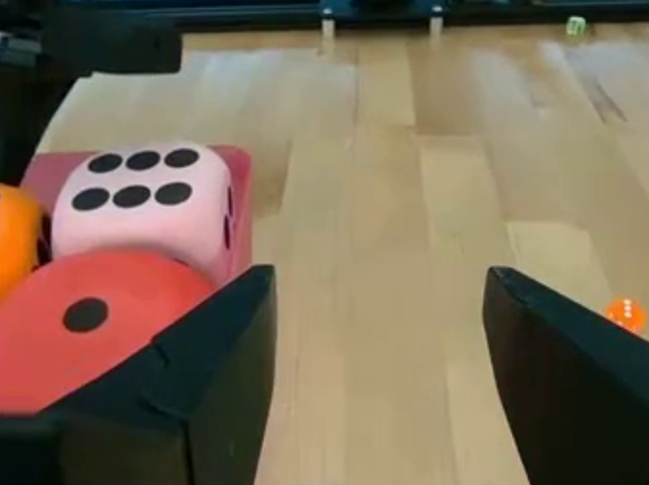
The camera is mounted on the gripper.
Sweeping left in the camera image, does the gripper travel toward or away from the soft pale pink cube at pixel x=145, y=208?
Answer:
Toward
In a top-to-bottom list of what's in the photo, would the soft red cube at pixel x=91, y=337 be placed ahead of the soft pale pink cube at pixel x=145, y=208?
Answer:
No
Suppose the image is cut down the middle and the two halves trade places. Would the soft pale pink cube at pixel x=145, y=208 then sit in the left-hand half?
Answer:
No
To get farther from the soft red cube at pixel x=91, y=337, which way should the gripper slide sideways in the camera's view, left or right?
Answer:
Right
